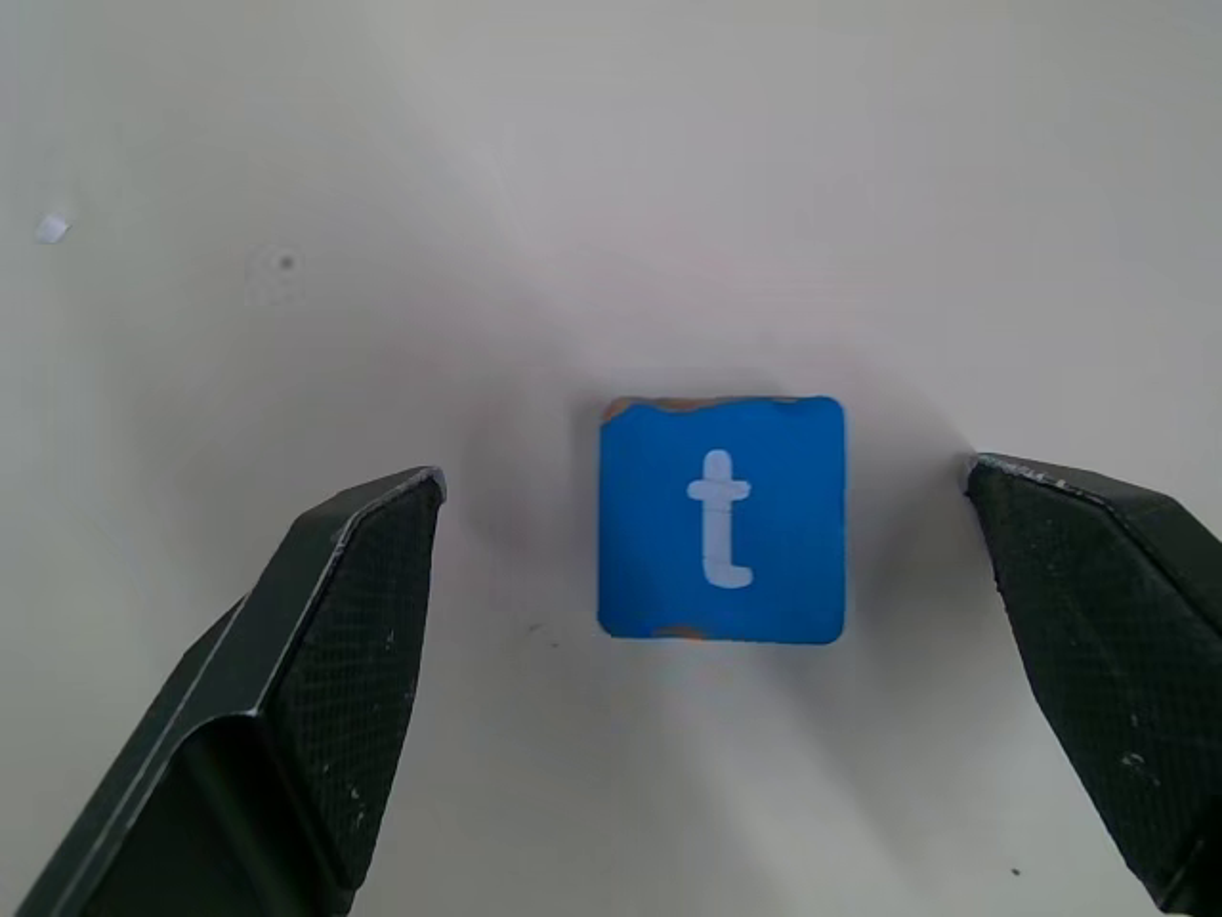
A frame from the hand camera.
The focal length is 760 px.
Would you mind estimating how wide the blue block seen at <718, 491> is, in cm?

about 3.1 cm

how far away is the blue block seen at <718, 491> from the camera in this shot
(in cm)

about 9.6 cm

